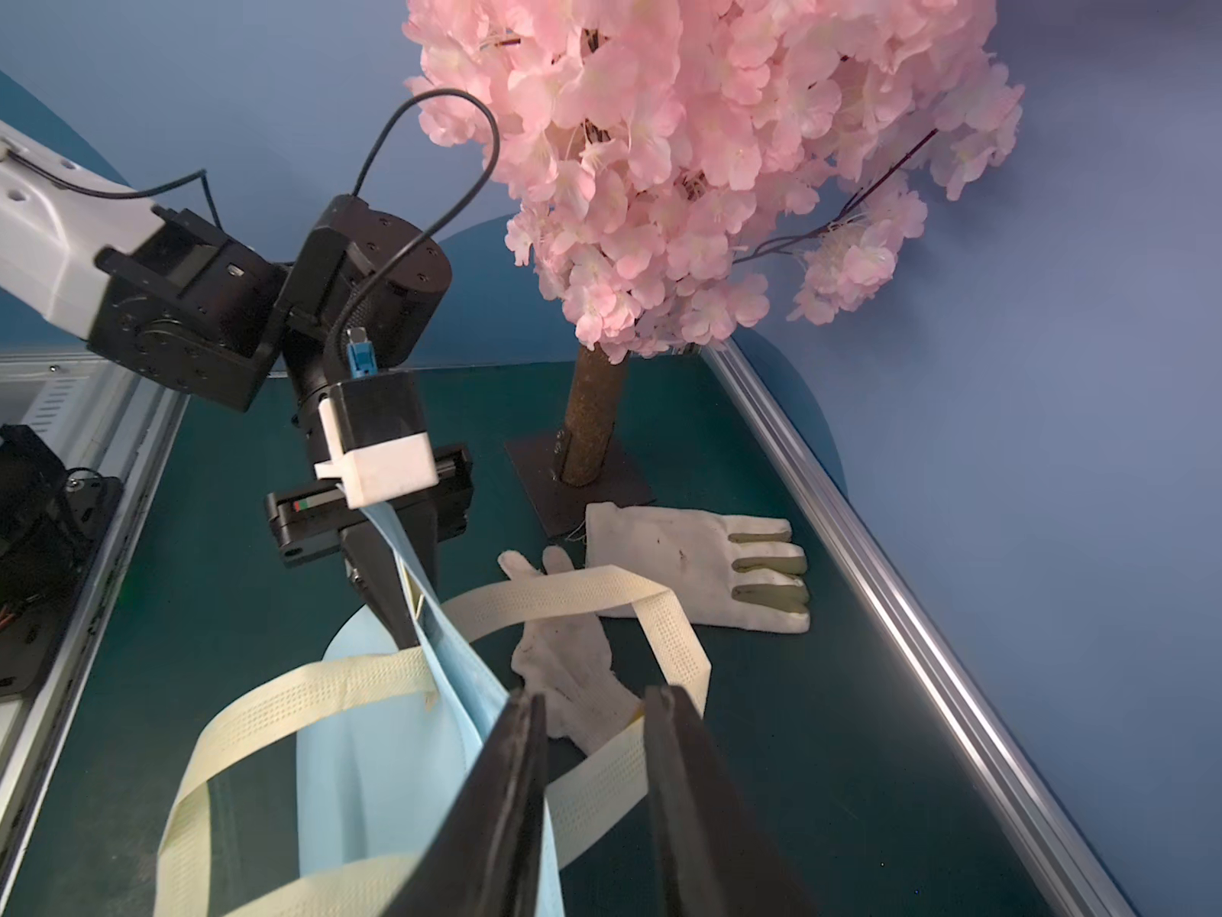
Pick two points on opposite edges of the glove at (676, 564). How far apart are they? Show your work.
True size ≈ 24.6 cm
Opposite edges: (586, 556), (798, 577)
Size in the image = √((798 - 586)² + (577 - 556)²) = 213 px
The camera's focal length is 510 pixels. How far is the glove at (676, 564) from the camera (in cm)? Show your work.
Depth = focal length · true size / size in the image = 510 · 24.6 / 213 = 58.9 cm
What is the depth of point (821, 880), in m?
0.40
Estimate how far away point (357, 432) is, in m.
0.20
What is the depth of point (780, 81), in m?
0.25
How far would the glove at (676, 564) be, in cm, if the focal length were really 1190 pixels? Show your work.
Depth = focal length · true size / size in the image = 1190 · 24.6 / 213 = 137.4 cm
